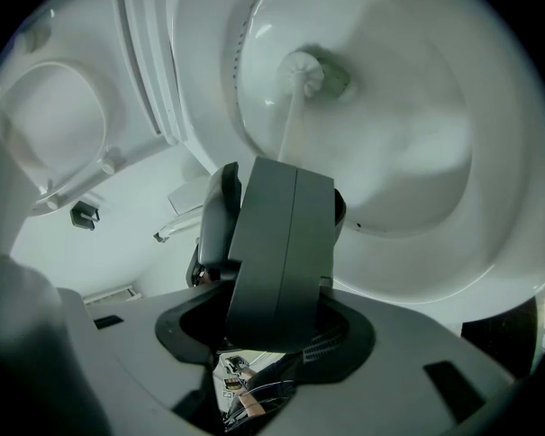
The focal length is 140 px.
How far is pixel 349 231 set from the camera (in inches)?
7.37

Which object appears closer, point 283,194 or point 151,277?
point 283,194

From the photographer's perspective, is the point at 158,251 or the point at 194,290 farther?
the point at 158,251

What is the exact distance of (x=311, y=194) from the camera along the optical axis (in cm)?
10.3

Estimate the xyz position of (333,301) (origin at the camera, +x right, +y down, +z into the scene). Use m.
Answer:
(0.038, 0.052, 0.074)

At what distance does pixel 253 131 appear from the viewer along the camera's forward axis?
267mm

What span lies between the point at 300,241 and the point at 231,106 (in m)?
0.301

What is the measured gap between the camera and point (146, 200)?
861 millimetres

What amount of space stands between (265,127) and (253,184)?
24.1 cm

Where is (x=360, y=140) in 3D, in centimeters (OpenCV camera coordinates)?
(16.7, -14.5, 21.3)

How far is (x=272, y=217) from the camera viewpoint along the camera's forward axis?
0.095 metres

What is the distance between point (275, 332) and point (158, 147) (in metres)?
0.426

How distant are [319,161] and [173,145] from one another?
35.7 centimetres

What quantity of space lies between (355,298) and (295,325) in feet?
0.135

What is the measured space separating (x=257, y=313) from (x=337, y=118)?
346 mm

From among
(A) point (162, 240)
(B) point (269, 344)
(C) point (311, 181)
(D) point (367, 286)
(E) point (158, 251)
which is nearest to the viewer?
(B) point (269, 344)

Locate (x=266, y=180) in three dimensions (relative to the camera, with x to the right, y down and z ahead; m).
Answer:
(-0.005, -0.028, 0.101)

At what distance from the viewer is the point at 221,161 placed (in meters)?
0.233

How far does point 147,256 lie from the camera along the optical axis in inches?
65.36

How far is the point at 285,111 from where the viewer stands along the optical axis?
0.256 meters

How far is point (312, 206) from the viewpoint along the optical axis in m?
0.100

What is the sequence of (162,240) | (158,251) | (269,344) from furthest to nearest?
(158,251) → (162,240) → (269,344)

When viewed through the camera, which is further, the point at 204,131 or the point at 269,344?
the point at 204,131
